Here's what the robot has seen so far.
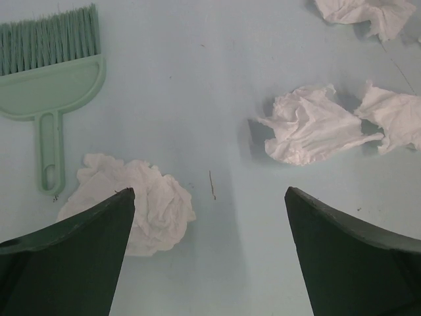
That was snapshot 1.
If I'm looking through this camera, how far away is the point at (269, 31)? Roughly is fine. 26 centimetres
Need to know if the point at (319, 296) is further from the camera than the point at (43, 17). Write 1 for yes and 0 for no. 0
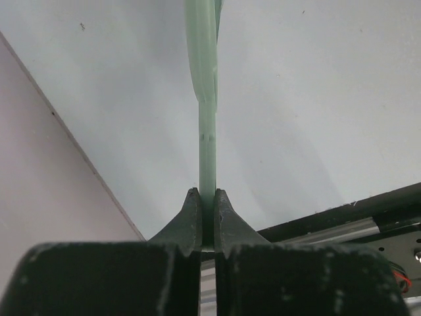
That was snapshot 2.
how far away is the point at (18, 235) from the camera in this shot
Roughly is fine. 30 centimetres
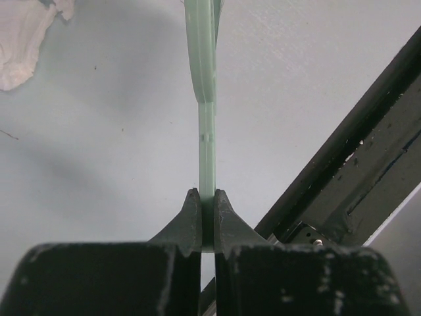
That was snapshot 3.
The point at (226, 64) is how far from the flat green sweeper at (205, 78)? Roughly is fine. 19 centimetres
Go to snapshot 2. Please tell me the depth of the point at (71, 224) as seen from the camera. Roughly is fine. 37 centimetres
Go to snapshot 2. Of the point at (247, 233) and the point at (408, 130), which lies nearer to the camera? The point at (247, 233)
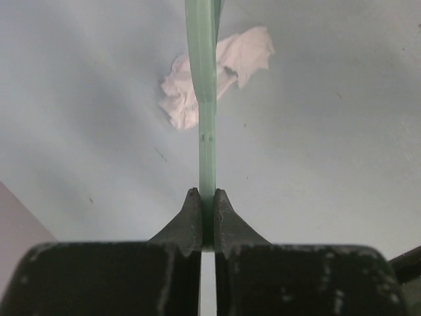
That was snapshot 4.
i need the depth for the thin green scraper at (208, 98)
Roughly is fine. 12 centimetres
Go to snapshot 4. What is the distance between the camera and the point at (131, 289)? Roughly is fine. 3 centimetres
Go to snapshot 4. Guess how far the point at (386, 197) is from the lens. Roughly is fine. 33 centimetres
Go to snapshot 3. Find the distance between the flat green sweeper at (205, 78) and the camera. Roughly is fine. 12 centimetres
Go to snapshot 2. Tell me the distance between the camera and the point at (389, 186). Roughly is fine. 29 centimetres
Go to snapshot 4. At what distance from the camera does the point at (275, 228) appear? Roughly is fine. 36 centimetres
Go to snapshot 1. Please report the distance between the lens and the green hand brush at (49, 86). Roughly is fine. 25 centimetres
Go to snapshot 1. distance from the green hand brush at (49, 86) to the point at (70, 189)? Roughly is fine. 11 centimetres
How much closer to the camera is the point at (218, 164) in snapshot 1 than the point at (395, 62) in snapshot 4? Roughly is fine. 6 centimetres
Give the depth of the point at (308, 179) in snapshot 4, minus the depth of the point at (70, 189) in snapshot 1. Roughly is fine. 11 centimetres
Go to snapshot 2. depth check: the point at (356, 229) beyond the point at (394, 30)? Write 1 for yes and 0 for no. 1
